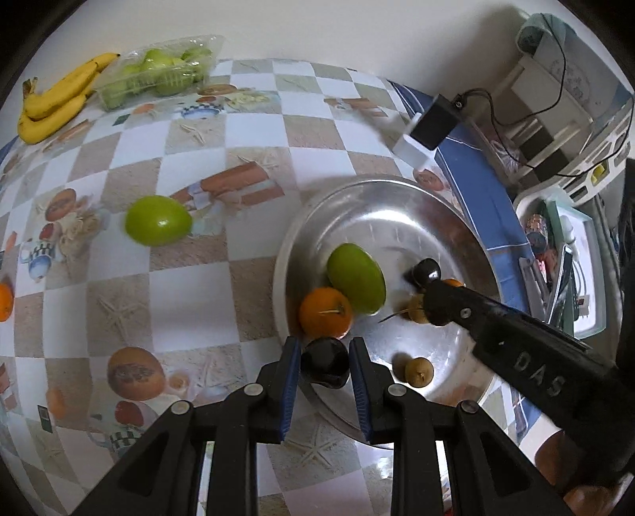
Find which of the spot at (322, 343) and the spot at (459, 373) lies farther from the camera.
The spot at (459, 373)

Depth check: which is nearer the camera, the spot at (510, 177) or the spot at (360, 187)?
The spot at (360, 187)

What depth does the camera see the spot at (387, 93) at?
Around 323 millimetres

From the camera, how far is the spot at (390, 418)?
Around 66 millimetres

